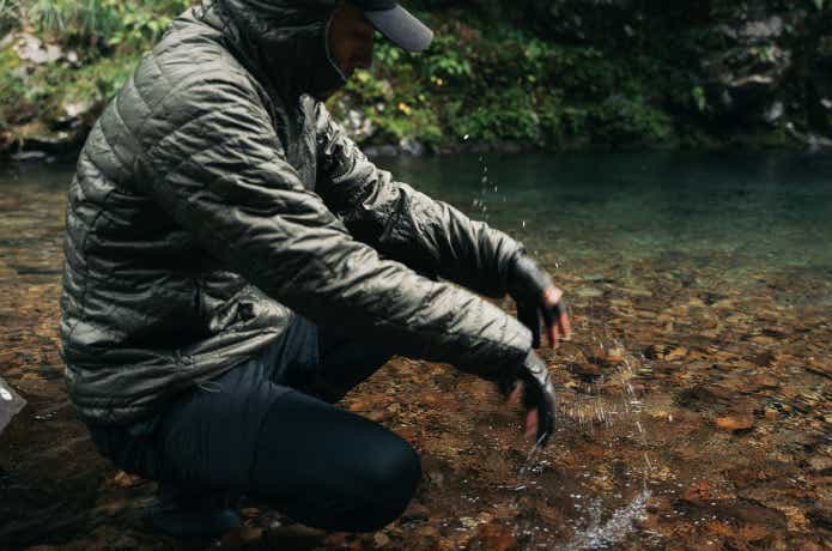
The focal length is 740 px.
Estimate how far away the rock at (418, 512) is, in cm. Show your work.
Edges: (402, 514), (430, 514)
Actual size ≈ 9.9 cm
Apparent size = 430 − 402 = 28 px
Depth = focal length × actual size / apparent size = 740 × 9.9 / 28 = 261.6 cm
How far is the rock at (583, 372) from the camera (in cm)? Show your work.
Edges: (571, 372), (600, 372)
Actual size ≈ 16.3 cm
Apparent size = 600 − 571 = 29 px
Depth = focal length × actual size / apparent size = 740 × 16.3 / 29 = 415.9 cm
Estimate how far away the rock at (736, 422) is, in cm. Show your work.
Edges: (714, 423), (753, 423)
Actual size ≈ 18.1 cm
Apparent size = 753 − 714 = 39 px
Depth = focal length × actual size / apparent size = 740 × 18.1 / 39 = 343.4 cm
